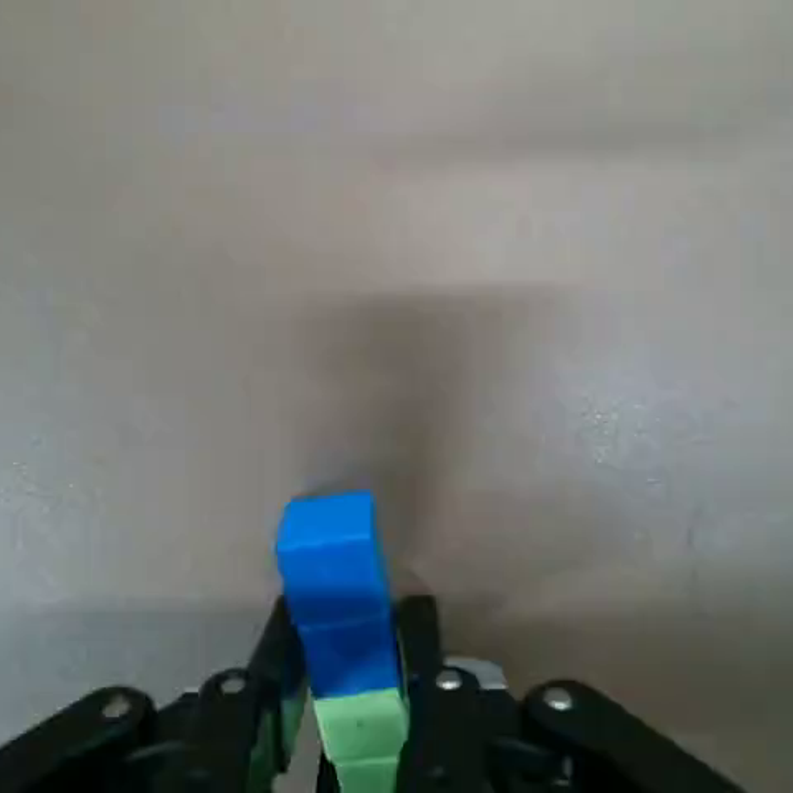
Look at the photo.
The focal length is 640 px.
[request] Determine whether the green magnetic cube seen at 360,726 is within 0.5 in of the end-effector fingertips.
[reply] no
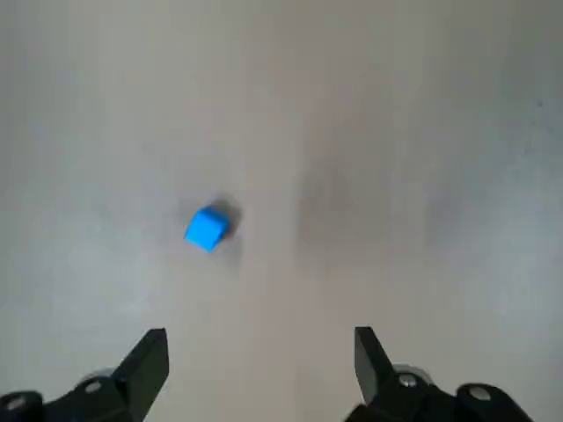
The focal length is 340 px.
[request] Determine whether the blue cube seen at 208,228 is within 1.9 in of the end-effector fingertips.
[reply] no
